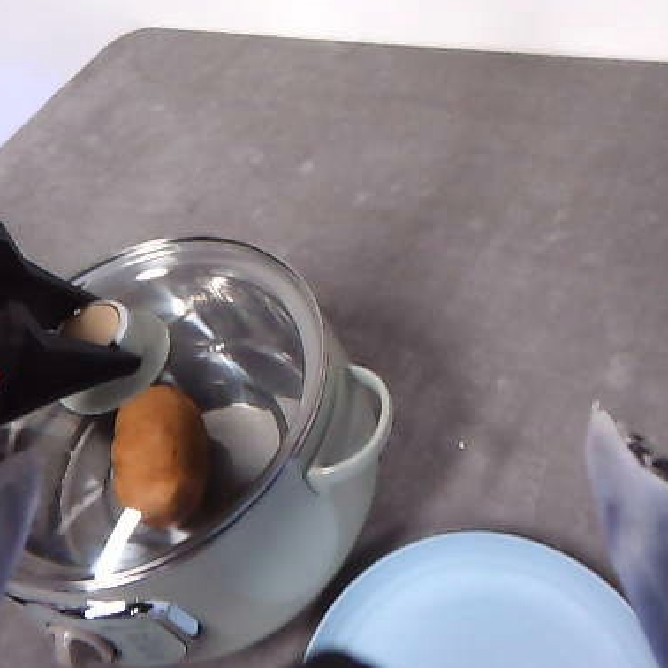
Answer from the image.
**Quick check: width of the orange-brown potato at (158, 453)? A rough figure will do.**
About 57 mm

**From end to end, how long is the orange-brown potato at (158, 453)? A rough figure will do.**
About 87 mm

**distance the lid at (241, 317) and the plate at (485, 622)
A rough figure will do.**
About 242 mm

